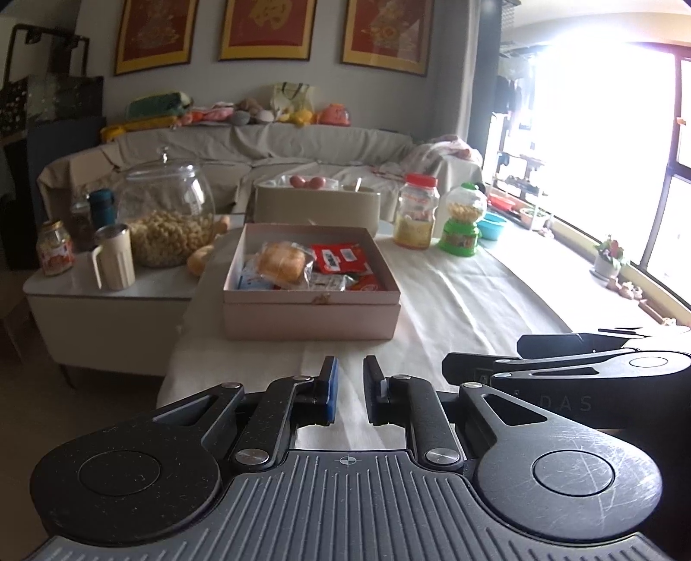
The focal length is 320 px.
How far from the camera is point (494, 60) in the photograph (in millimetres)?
1782

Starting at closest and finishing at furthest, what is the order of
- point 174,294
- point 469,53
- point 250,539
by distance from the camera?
point 250,539, point 174,294, point 469,53

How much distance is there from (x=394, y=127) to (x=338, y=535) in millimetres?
2616

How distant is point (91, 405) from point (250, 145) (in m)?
1.865

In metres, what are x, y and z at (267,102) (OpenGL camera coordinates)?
(-0.568, 1.326, -2.024)

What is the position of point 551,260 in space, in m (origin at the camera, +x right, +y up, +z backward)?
(1.733, 0.211, -2.313)

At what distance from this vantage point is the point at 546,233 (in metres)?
2.879

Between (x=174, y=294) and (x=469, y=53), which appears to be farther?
(x=469, y=53)

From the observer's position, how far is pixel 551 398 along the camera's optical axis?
0.319ft

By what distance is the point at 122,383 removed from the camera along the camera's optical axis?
32.44 inches

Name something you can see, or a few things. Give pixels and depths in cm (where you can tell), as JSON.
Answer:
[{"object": "small jar", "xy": [54, 253]}, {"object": "cream mug", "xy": [113, 259], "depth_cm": 58.1}, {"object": "open pink box", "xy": [311, 317], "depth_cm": 35.5}]

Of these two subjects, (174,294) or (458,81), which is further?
(458,81)

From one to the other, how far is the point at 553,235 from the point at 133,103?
4021 mm

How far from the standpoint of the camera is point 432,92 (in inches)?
85.94

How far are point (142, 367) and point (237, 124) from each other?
182.2cm

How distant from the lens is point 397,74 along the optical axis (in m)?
2.100

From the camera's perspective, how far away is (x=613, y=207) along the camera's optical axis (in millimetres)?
2152

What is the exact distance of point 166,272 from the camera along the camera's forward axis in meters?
0.714
